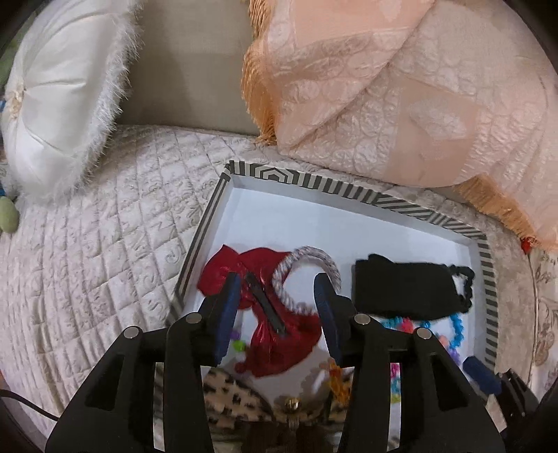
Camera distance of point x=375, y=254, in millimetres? 178 millimetres
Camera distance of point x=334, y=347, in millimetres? 72 millimetres
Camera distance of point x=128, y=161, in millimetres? 240 millimetres
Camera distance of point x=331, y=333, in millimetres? 79 millimetres
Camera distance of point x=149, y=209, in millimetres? 207 millimetres
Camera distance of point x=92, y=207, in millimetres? 199 millimetres
